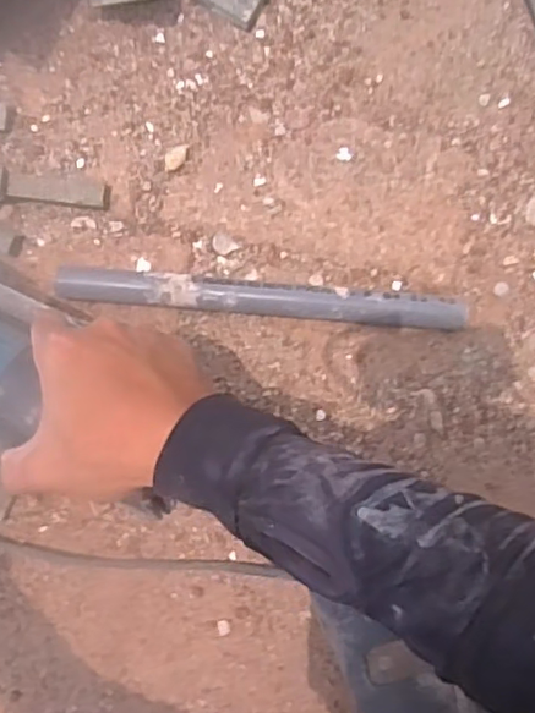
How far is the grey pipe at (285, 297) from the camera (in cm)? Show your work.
Endpoints: (53, 281), (468, 315)
True size ≈ 27.7 cm
Size in the image = √((468 − 53)² + (315 − 281)²) = 416 px
Focal length ≈ 730 px
Distance from the camera = focal length × true size / size in the image = 730 × 27.7 / 416 = 48.6 cm
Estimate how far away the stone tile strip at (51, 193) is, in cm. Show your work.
Endpoints: (6, 183), (109, 195)
True size ≈ 7.0 cm
Size in the image = √((109 − 6)² + (195 − 183)²) = 104 px
Distance from the camera = focal length × true size / size in the image = 730 × 7.0 / 104 = 49.1 cm
